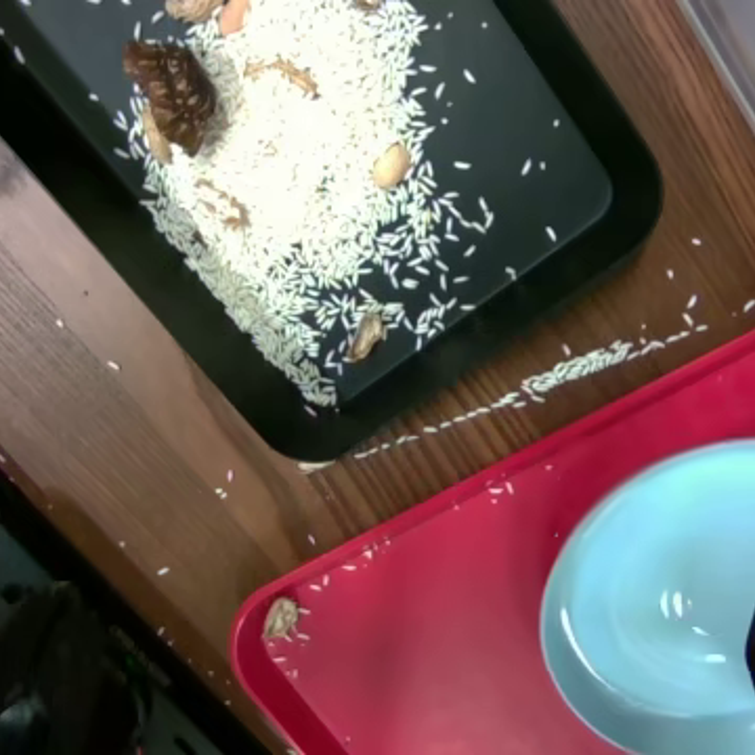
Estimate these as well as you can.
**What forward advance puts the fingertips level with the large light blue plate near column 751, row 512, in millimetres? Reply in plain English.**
Projected onto the approach axis, the distance from the fingertips to the large light blue plate near column 751, row 512 comes to 190 millimetres.

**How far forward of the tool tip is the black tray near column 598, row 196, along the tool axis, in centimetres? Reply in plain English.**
In the gripper's forward direction, the gap from the tips to the black tray near column 598, row 196 measures 21.7 centimetres.

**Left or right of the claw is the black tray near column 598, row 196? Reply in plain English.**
Measured against the claw, the black tray near column 598, row 196 lies right.

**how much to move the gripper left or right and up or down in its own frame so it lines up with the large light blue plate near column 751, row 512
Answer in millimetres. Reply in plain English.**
The alignment correction needed for the large light blue plate near column 751, row 512 in the gripper's frame is 156 millimetres to the right and 126 millimetres down.

